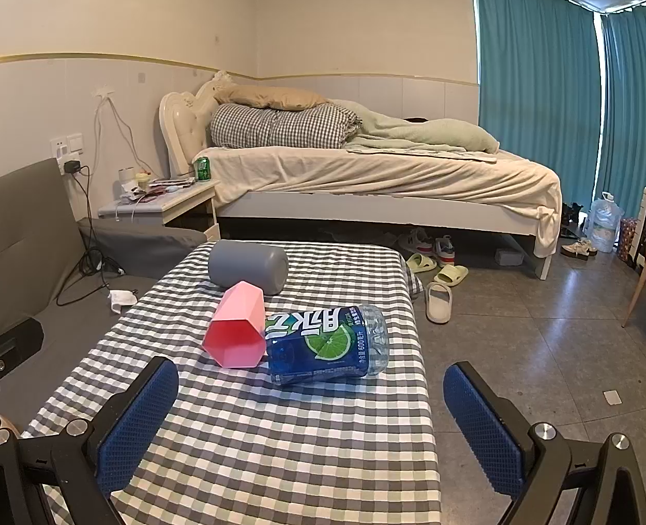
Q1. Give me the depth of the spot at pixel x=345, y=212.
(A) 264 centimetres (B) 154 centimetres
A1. (B) 154 centimetres

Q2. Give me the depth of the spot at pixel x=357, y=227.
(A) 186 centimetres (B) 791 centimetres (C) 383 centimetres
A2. (A) 186 centimetres

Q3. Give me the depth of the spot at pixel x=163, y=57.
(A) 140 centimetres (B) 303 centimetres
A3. (A) 140 centimetres

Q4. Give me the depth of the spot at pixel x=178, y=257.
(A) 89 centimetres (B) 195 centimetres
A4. (A) 89 centimetres

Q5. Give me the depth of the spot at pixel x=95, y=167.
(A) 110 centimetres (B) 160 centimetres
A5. (A) 110 centimetres

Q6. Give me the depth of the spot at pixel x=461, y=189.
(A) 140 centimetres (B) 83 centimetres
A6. (A) 140 centimetres

